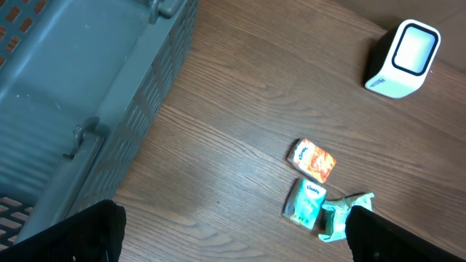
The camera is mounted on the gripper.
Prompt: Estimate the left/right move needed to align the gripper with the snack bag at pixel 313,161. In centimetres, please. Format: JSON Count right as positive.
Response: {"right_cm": 14.1}

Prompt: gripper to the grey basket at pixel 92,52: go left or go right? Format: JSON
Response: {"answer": "left"}

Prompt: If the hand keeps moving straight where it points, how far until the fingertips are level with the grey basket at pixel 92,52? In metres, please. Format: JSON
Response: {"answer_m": 0.341}

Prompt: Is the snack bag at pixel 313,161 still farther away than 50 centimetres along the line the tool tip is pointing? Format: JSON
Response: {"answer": false}

